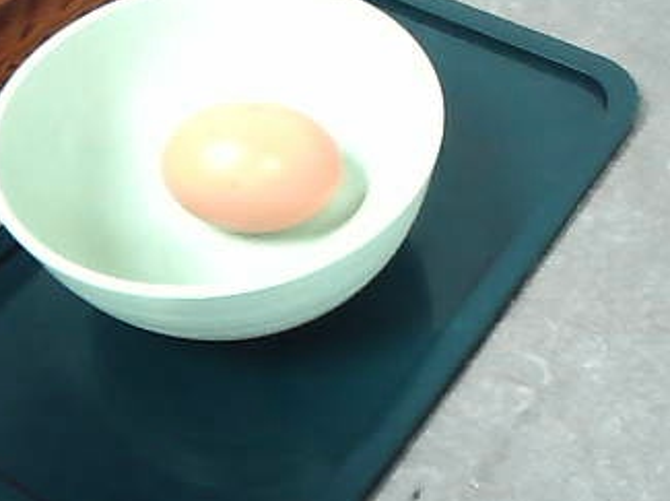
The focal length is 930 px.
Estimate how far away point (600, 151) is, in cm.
33.9
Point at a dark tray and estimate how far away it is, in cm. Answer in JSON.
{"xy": [184, 475], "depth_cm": 27.5}
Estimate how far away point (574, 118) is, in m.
0.352
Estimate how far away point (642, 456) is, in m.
0.279
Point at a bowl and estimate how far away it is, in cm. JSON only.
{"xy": [83, 118], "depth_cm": 29.4}
